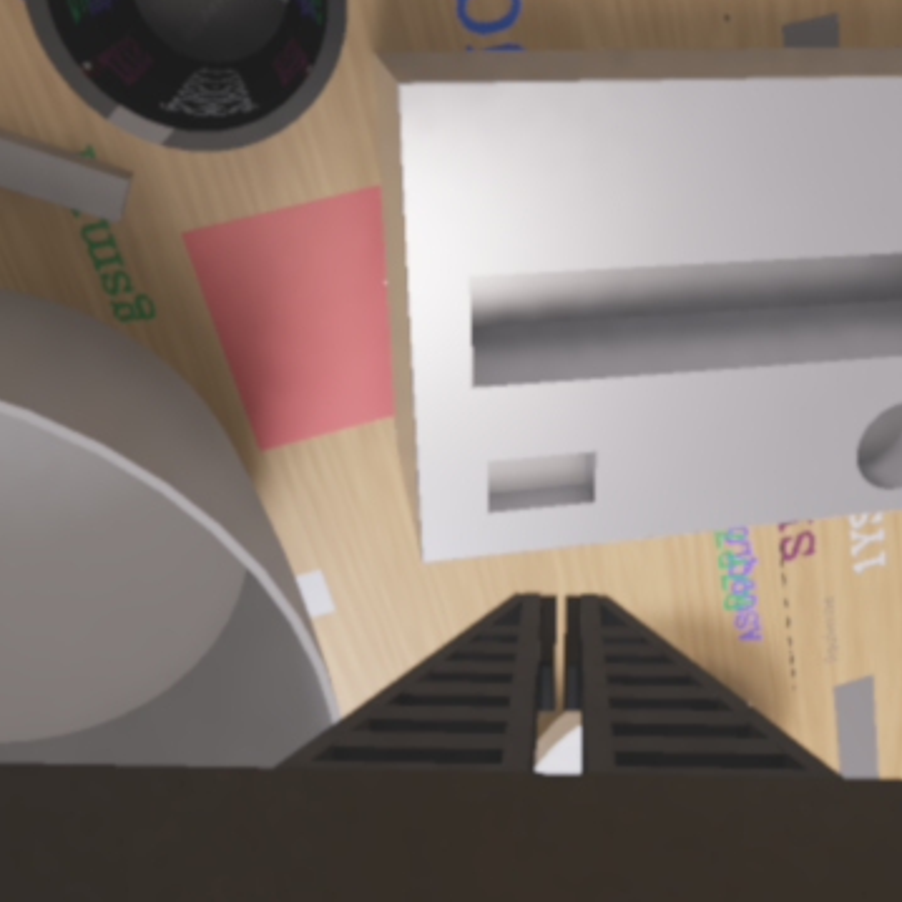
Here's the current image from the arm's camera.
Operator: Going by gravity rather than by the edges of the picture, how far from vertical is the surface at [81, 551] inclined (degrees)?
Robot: Approximately 90°.
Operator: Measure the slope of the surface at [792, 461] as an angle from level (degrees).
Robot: Approximately 0°.
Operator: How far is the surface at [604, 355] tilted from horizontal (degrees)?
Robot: Approximately 90°.
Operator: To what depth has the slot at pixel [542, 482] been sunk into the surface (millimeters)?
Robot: Approximately 12mm.
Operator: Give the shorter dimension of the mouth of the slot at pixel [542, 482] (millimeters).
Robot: Approximately 16mm.
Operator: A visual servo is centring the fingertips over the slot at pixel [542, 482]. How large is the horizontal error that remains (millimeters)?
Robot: Approximately 66mm.
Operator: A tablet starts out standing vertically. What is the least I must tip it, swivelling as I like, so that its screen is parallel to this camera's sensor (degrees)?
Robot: Approximately 63°.
